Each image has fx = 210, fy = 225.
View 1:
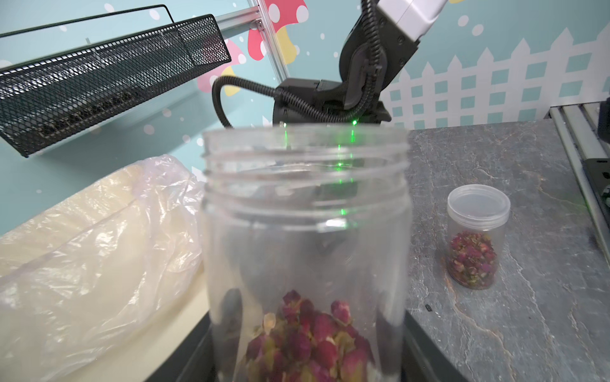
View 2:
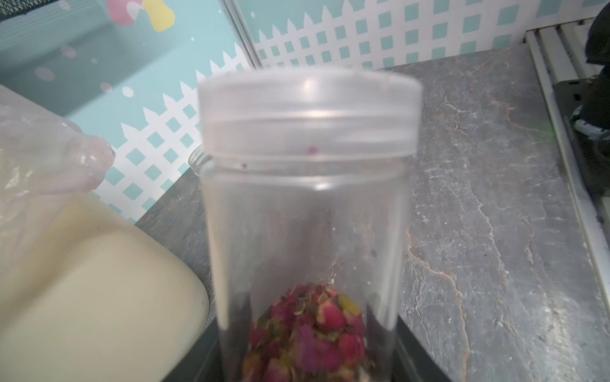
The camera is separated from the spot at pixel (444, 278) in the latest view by 21.4 cm.
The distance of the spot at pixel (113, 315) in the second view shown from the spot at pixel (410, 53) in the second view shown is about 71.0 cm.
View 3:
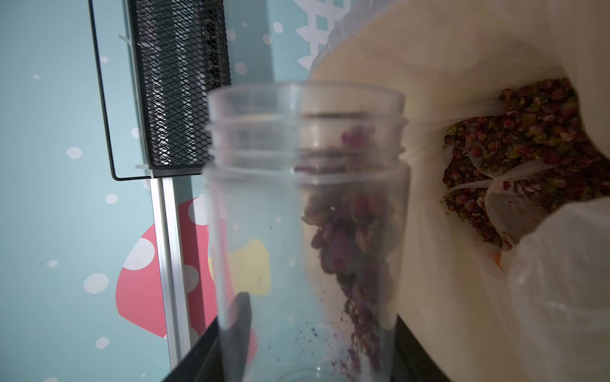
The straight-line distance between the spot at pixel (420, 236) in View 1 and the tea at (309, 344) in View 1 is 36.1 cm.
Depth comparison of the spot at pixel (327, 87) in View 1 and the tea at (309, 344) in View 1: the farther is the spot at pixel (327, 87) in View 1.
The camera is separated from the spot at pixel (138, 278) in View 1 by 13.9 cm.
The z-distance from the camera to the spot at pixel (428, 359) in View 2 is 6.1 cm.
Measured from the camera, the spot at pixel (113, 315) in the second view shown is 17.1 cm away.
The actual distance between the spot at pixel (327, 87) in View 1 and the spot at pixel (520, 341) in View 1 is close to 32.7 cm.
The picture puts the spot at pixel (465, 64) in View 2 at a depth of 44.0 cm.
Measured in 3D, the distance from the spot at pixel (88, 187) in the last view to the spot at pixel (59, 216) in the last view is 5.0 cm.
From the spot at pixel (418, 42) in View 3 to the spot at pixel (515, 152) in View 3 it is 19.6 cm.
